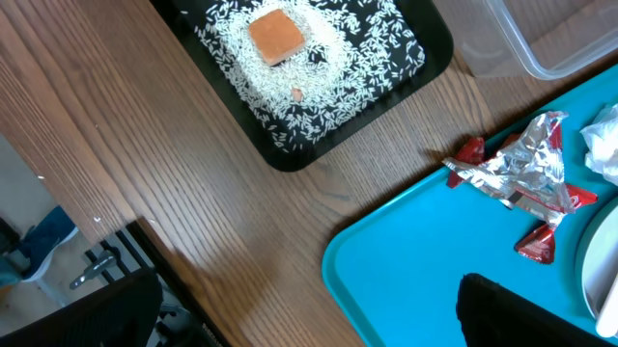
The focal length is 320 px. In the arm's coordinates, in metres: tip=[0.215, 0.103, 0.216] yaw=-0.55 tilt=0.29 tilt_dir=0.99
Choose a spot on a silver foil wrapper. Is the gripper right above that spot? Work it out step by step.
Silver foil wrapper: pixel (518, 177)
Where the gripper would land: (307, 170)
Gap right in the image ≈ 0.197 m
Gap up in the image ≈ -0.001 m
Image right, in the arm's axes = (cos(yaw), sin(yaw)) = (cos(-0.55), sin(-0.55)) = (0.853, -0.523)
Image up, in the arm's axes = (-sin(yaw), cos(yaw)) = (0.523, 0.853)
Move = gap right × image right + gap up × image up = 0.197 × (0.853, -0.523) + (-0.001) × (0.523, 0.853) = (0.168, -0.104) m
Goal = tip + move = (0.215, 0.103) + (0.168, -0.104) = (0.383, -0.001) m
Distance to move = √(0.168² + (-0.104)²) = 0.198 m
Lined up (within 0.02 m)? 0.198 ≥ 0.02, so no
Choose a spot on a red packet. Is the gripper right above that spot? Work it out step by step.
Red packet: pixel (470, 154)
Where the gripper would land: (307, 170)
Gap right in the image ≈ 0.156 m
Gap up in the image ≈ 0.018 m
Image right, in the arm's axes = (cos(yaw), sin(yaw)) = (cos(-0.55), sin(-0.55)) = (0.853, -0.523)
Image up, in the arm's axes = (-sin(yaw), cos(yaw)) = (0.523, 0.853)
Move = gap right × image right + gap up × image up = 0.156 × (0.853, -0.523) + 0.018 × (0.523, 0.853) = (0.142, -0.066) m
Goal = tip + move = (0.215, 0.103) + (0.142, -0.066) = (0.357, 0.037) m
Distance to move = √(0.142² + (-0.066)²) = 0.157 m
Lined up (within 0.02 m)? 0.157 ≥ 0.02, so no
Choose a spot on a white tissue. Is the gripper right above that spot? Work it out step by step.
White tissue: pixel (600, 133)
Where the gripper would land: (307, 170)
Gap right in the image ≈ 0.268 m
Gap up in the image ≈ 0.041 m
Image right, in the arm's axes = (cos(yaw), sin(yaw)) = (cos(-0.55), sin(-0.55)) = (0.853, -0.523)
Image up, in the arm's axes = (-sin(yaw), cos(yaw)) = (0.523, 0.853)
Move = gap right × image right + gap up × image up = 0.268 × (0.853, -0.523) + 0.041 × (0.523, 0.853) = (0.250, -0.105) m
Goal = tip + move = (0.215, 0.103) + (0.250, -0.105) = (0.465, -0.002) m
Distance to move = √(0.250² + (-0.105)²) = 0.271 m
Lined up (within 0.02 m)? 0.271 ≥ 0.02, so no
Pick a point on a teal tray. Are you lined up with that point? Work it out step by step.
Teal tray: pixel (442, 234)
Where the gripper would land: (307, 170)
Gap right in the image ≈ 0.141 m
Gap up in the image ≈ -0.066 m
Image right, in the arm's axes = (cos(yaw), sin(yaw)) = (cos(-0.55), sin(-0.55)) = (0.853, -0.523)
Image up, in the arm's axes = (-sin(yaw), cos(yaw)) = (0.523, 0.853)
Move = gap right × image right + gap up × image up = 0.141 × (0.853, -0.523) + (-0.066) × (0.523, 0.853) = (0.086, -0.130) m
Goal = tip + move = (0.215, 0.103) + (0.086, -0.130) = (0.301, -0.027) m
Distance to move = √(0.086² + (-0.130)²) = 0.156 m
Lined up (within 0.02 m)? 0.156 ≥ 0.02, so no
